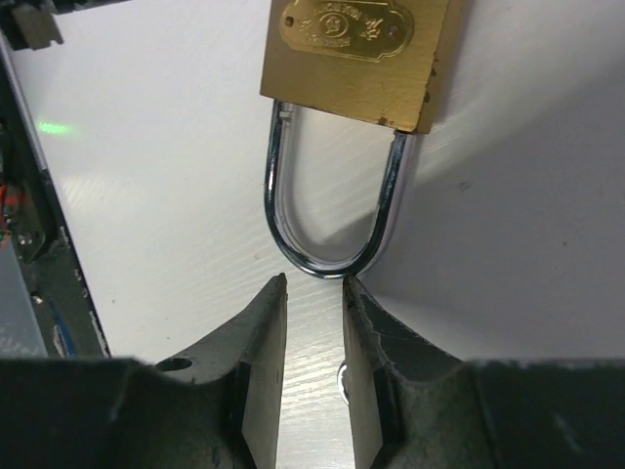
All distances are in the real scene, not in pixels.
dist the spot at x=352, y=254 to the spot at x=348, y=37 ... 7 cm
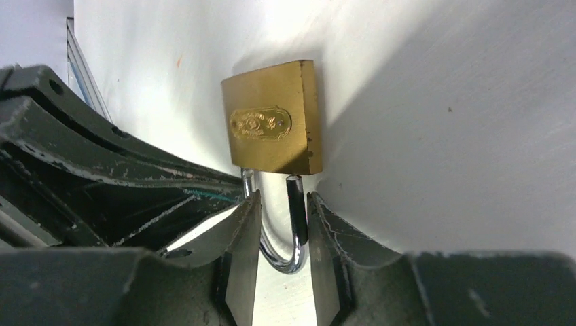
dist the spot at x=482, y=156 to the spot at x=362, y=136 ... 4 cm
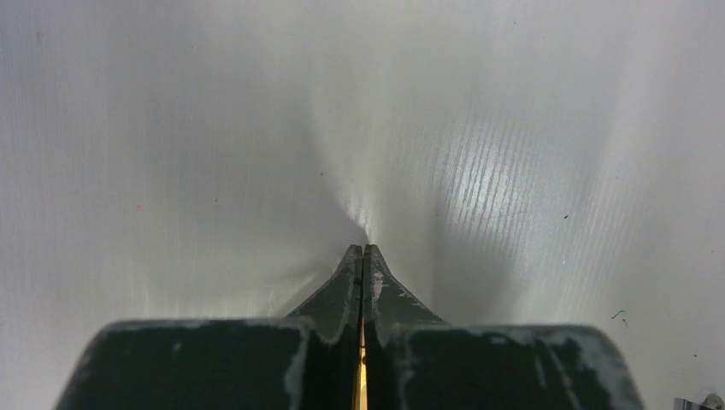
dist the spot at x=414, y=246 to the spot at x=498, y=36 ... 9 cm
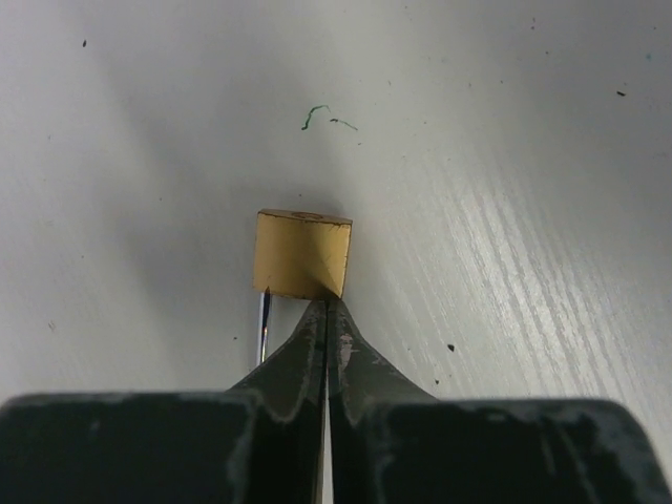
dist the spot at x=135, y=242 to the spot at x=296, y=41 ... 9 cm
